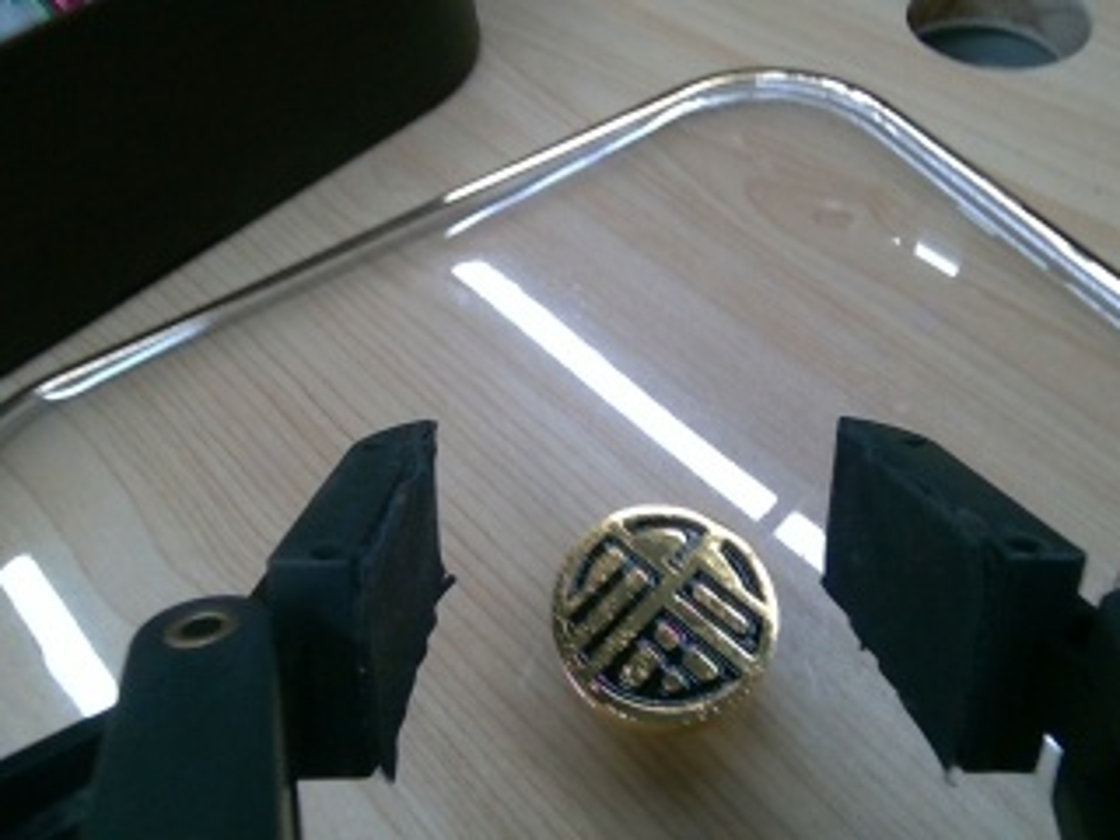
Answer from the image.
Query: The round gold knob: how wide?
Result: 3.2 cm
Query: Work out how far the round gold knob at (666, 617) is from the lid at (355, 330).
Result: 10.9 cm
